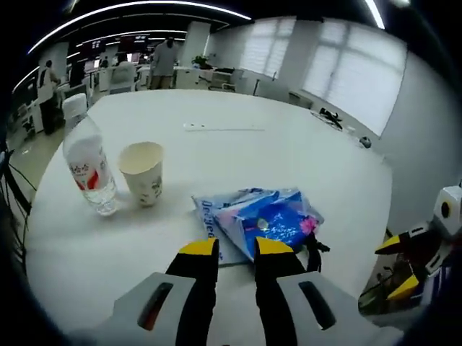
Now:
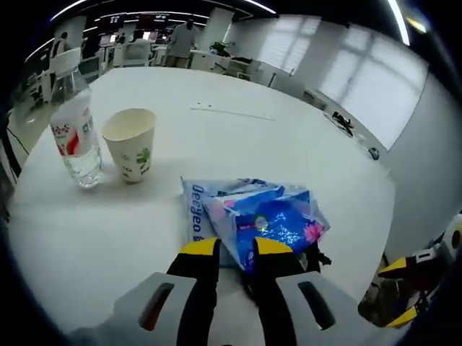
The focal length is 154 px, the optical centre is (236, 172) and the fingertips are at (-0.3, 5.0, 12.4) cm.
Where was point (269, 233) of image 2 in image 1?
[270, 231]
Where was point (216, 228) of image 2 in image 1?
[227, 233]
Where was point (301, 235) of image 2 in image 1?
[298, 229]
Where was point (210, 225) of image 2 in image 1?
[221, 232]
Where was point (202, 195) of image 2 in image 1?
[211, 208]
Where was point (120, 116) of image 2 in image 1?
[132, 150]
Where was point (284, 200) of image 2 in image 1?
[280, 202]
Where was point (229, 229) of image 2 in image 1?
[239, 232]
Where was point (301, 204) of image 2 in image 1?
[295, 203]
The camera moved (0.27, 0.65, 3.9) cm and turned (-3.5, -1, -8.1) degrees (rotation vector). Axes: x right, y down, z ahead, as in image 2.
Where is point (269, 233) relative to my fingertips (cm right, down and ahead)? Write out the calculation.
In image 1: (270, 231)
Lens distortion: small
Without the rotation = (270, 231) rotated by (3.5, 1, 8.1) degrees = (264, 225)
Parallax in y = 225 - 233 = -8 px, too small to triangulate
Estimated depth ~ 15.4 cm
Right of the camera ~ 3.6 cm
Down from the camera ~ 6.6 cm
Offset = (right, down, depth) - fingertips = (3.6, 6.6, 15.4) - (-0.3, 5.0, 12.4) = (3.9, 1.6, 3.0) cm
Between the fingers? no
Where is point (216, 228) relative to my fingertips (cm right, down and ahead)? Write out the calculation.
In image 1: (227, 233)
Lens distortion: small
Without the rotation = (227, 233) rotated by (3.5, 1, 8.1) degrees = (222, 221)
Parallax in y = 221 - 228 = -7 px, too small to triangulate
Estimated depth ~ 14.9 cm
Right of the camera ~ -2.0 cm
Down from the camera ~ 5.7 cm
Offset = (right, down, depth) - fingertips = (-2.0, 5.7, 14.9) - (-0.3, 5.0, 12.4) = (-1.7, 0.7, 2.5) cm
Between the fingers? no
